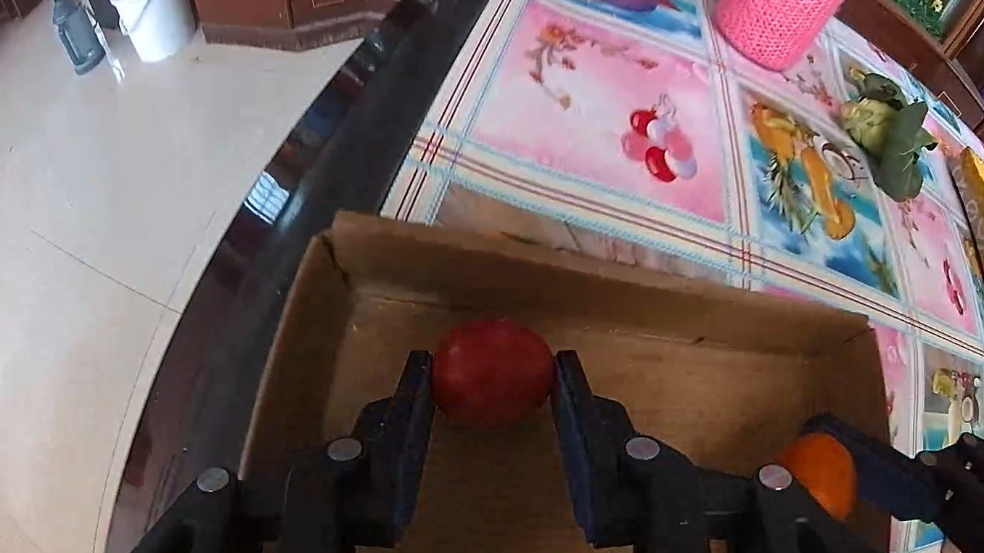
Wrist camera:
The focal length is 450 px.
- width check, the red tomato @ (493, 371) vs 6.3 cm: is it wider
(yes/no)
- No
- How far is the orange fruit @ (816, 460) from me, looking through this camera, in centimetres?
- 9.8 cm
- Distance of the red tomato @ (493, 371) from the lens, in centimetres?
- 10.7 cm
